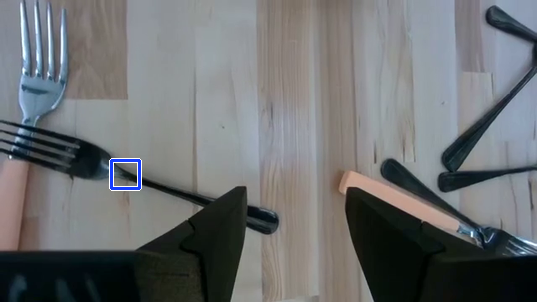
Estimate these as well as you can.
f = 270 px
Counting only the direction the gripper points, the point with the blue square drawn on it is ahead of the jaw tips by 2.5 inches.
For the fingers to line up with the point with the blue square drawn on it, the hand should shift 4.2 inches left.
